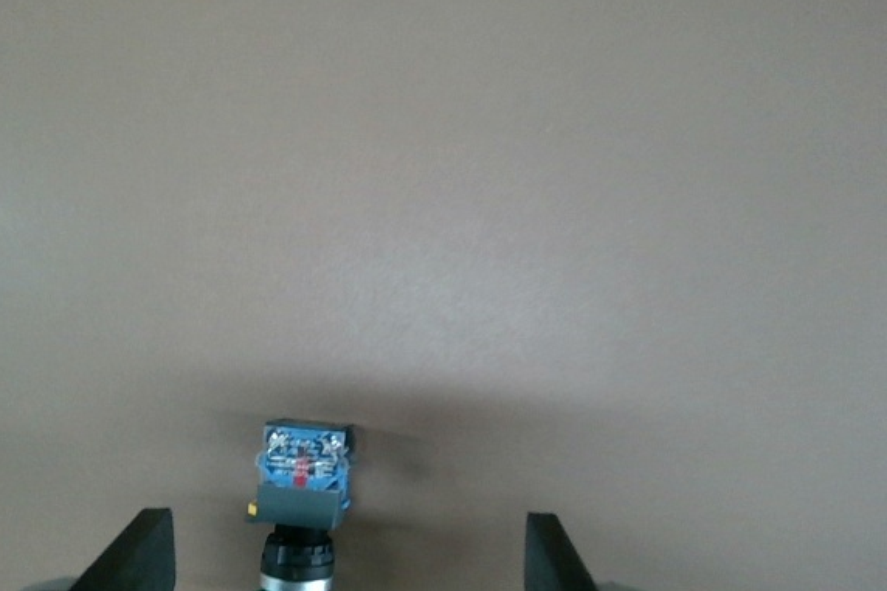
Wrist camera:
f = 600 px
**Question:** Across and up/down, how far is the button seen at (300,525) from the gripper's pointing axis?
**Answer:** Left: 1.0 inches / down: 1.2 inches

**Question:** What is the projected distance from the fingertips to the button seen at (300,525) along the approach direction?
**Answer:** 2.5 inches

